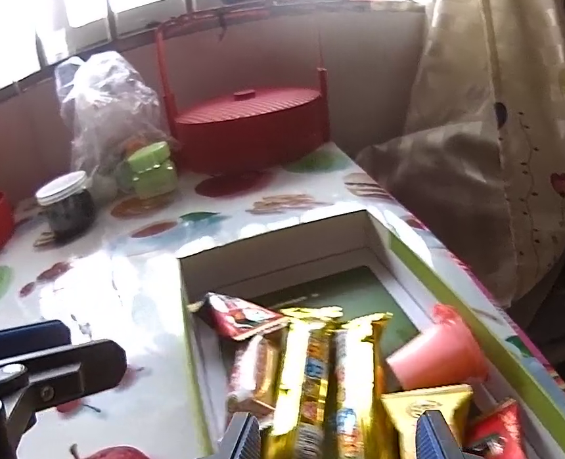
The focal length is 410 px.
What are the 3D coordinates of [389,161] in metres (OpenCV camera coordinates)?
(0.188, -0.128, 0.710)

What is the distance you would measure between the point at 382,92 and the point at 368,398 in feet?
2.30

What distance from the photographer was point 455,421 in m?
0.14

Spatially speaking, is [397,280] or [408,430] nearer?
[408,430]

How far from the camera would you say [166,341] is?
26.3cm

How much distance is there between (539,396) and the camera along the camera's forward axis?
14.2 centimetres

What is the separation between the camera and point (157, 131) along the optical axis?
1.781 feet

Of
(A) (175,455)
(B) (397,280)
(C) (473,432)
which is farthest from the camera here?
(B) (397,280)

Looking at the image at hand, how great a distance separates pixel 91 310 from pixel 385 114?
2.154ft

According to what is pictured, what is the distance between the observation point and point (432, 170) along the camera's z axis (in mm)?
638

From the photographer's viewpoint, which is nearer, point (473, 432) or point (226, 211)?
point (473, 432)

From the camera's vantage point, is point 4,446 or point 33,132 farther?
point 33,132

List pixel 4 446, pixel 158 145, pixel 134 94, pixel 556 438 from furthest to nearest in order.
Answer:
pixel 134 94, pixel 158 145, pixel 556 438, pixel 4 446

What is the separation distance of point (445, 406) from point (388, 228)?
0.490 feet

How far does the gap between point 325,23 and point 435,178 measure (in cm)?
35.2

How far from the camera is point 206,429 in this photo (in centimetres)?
16.4

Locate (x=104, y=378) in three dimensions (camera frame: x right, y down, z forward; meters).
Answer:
(-0.066, 0.050, 0.130)

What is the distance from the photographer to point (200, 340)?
9.94 inches

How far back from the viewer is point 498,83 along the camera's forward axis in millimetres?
547

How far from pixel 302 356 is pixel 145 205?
348 mm

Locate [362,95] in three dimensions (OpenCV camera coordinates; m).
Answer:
(0.146, -0.266, 0.749)

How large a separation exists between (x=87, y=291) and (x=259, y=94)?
378 millimetres

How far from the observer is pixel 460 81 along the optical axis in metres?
0.68
